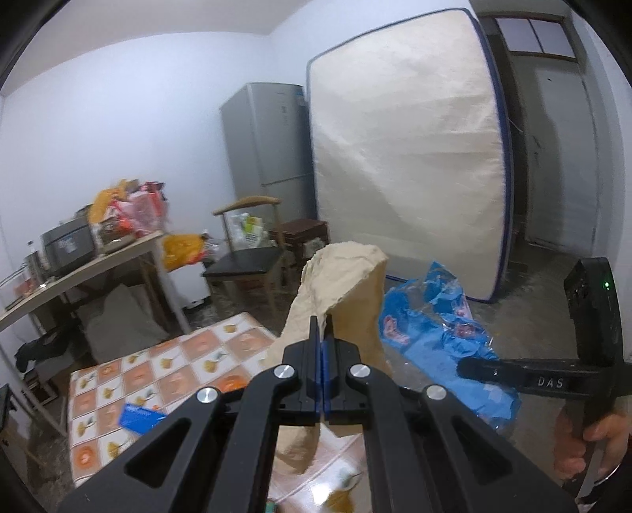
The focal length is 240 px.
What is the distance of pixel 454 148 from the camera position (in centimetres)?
107.8

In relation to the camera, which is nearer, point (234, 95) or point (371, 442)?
point (371, 442)

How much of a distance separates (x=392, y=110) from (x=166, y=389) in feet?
5.657

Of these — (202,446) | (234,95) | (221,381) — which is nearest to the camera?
(202,446)

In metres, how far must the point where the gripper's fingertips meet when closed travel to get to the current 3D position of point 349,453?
0.272

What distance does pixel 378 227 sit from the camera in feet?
5.324

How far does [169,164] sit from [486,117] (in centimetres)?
241.9

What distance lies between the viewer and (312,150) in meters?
1.910

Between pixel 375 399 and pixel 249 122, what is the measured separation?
2058mm

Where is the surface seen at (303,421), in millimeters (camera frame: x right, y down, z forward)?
(-4, 51, 69)

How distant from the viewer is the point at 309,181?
6.795 ft

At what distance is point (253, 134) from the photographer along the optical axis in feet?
5.478

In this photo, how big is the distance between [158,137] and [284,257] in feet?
5.519

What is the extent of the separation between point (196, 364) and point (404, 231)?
4.517 ft

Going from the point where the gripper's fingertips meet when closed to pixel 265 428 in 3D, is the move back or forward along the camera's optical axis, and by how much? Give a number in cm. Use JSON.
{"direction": "back", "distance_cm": 7.6}

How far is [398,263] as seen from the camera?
5.181 ft

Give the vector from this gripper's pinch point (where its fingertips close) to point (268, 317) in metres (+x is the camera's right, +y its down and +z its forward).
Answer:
(-0.298, 0.284, 1.331)

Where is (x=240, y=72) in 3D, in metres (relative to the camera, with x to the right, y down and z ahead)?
(-0.808, -2.053, 1.868)

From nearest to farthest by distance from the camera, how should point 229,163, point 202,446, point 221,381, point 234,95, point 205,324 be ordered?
point 202,446 < point 221,381 < point 205,324 < point 234,95 < point 229,163

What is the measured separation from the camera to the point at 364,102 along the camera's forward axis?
138.3 cm

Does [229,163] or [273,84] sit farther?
[229,163]

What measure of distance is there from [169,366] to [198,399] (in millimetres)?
559

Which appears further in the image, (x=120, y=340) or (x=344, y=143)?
(x=344, y=143)

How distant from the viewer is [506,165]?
0.890m

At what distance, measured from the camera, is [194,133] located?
1.836m

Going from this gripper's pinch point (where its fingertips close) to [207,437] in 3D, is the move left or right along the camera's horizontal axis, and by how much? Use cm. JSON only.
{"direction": "left", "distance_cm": 3.1}

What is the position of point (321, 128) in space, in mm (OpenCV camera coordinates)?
(37, -1109, 1740)
